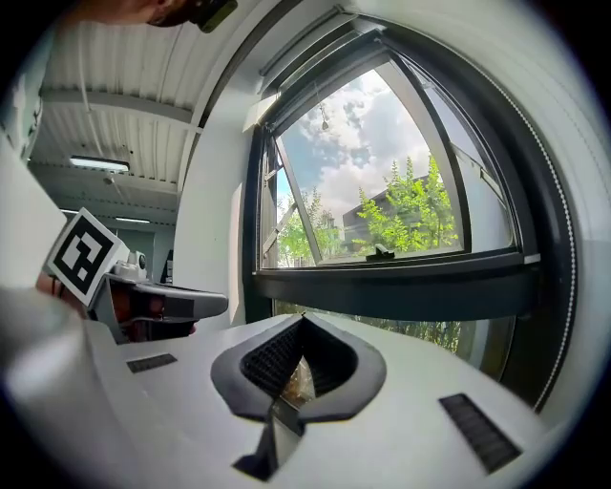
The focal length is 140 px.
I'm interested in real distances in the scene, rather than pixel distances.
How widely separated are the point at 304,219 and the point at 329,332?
680mm

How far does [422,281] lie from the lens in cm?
18.8

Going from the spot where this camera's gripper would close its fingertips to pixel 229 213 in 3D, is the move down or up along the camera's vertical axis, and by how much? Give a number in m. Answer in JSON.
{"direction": "up", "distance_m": 0.161}

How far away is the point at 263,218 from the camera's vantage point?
0.578m

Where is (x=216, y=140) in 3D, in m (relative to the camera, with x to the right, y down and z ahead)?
(-0.360, -0.419, 0.472)

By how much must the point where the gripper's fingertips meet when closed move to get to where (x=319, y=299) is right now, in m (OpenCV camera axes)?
(0.044, 0.081, 0.220)

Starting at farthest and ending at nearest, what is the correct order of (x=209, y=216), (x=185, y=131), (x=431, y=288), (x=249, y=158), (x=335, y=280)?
(x=185, y=131), (x=249, y=158), (x=209, y=216), (x=335, y=280), (x=431, y=288)

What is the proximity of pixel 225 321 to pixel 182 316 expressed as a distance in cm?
42.7

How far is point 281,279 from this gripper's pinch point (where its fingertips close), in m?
0.326

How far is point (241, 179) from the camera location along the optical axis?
552 millimetres

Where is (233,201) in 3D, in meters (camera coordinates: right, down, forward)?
(-0.271, -0.160, 0.517)

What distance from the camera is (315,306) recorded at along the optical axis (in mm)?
333

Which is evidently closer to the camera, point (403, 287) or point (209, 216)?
point (403, 287)

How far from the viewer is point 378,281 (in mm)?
237

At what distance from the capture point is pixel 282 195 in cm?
69.6

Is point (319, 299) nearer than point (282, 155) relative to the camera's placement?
Yes

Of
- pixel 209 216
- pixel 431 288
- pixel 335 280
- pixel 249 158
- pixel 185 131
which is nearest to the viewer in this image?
pixel 431 288

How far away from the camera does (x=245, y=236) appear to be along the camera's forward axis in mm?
537

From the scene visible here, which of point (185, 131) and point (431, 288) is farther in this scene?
point (185, 131)

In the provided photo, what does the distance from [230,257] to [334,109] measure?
74.6 centimetres

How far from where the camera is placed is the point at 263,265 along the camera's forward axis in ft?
1.765

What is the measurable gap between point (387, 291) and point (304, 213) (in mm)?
574

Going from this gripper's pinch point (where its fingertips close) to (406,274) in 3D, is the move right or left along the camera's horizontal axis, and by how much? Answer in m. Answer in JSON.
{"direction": "right", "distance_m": 0.172}

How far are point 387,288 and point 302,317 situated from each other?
0.196 m

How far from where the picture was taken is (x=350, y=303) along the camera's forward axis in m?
0.271

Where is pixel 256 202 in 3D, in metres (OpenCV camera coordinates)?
(-0.187, -0.156, 0.547)

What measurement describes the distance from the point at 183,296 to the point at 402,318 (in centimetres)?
30.1
